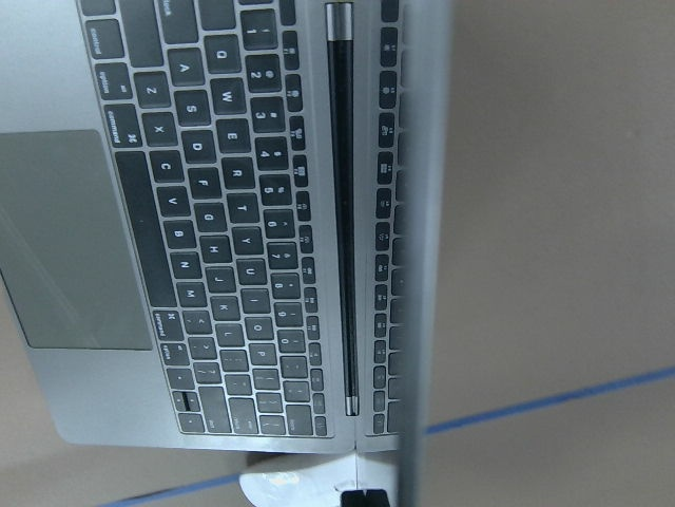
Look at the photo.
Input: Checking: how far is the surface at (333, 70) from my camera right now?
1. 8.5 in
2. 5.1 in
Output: 1.
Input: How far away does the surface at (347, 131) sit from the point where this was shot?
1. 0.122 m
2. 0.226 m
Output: 2.
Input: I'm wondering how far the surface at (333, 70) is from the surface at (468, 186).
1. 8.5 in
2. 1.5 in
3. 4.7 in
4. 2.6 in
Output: 3.
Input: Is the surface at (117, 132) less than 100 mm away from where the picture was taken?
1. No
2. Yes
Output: 1.
